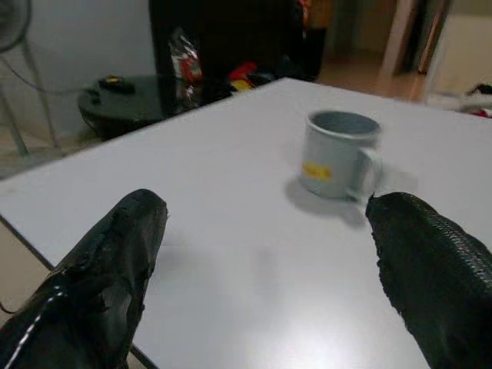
The width of the mug @ column 340, row 157 is 7.3 cm.
Looking through the camera, the mug @ column 340, row 157 is about 29.9 cm away.
